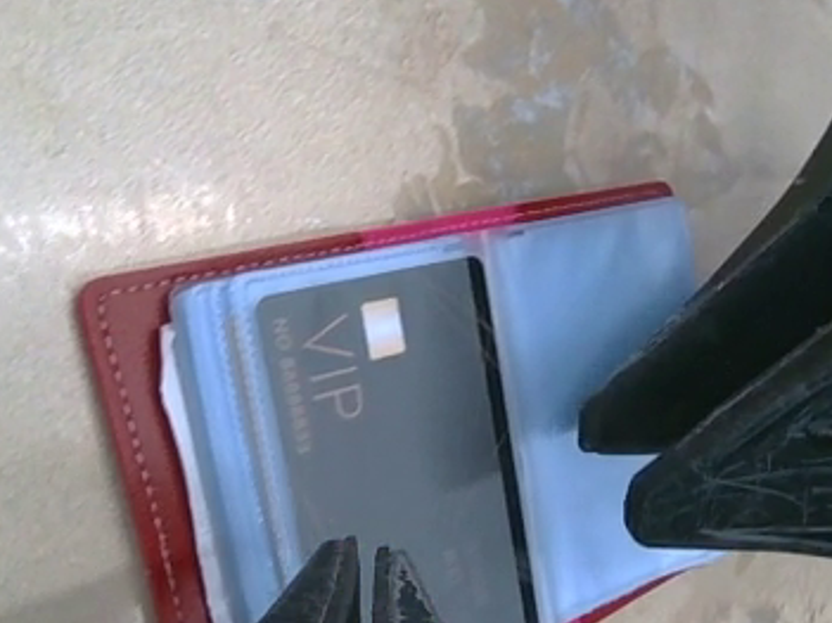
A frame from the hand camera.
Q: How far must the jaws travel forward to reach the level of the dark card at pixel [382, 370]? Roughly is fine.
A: It's 45 millimetres.
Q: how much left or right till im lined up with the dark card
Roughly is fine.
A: Probably 2 millimetres right.
